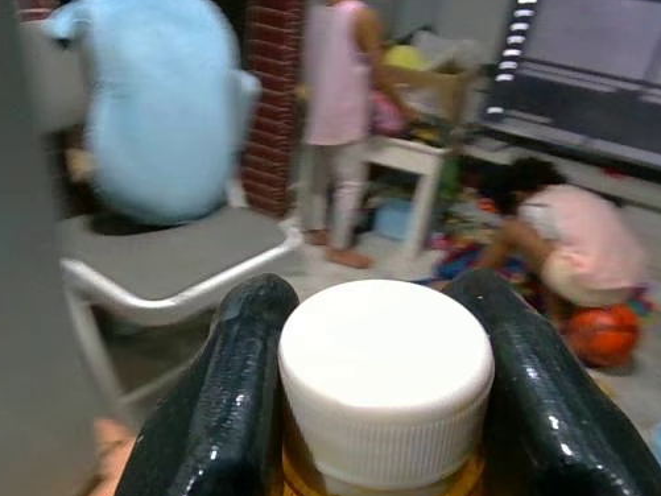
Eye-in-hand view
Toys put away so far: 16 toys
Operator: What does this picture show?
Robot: A gripper's dark fingers are in front of a messy room with a chair, a small white table, two people in pink tops and things scattered on the floor.
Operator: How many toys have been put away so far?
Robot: 16 toys have been put away so far.
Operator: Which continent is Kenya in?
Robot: Kenya is in Africa.
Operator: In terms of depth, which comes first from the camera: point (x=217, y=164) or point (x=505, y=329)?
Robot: point (x=505, y=329)
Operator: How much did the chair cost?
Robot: I can't tell the chair's price from a photo.
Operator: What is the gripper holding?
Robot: Something with a white ridged cap
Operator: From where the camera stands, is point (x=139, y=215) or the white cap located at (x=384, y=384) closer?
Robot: white cap located at (x=384, y=384)
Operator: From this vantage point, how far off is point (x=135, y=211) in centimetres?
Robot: 95
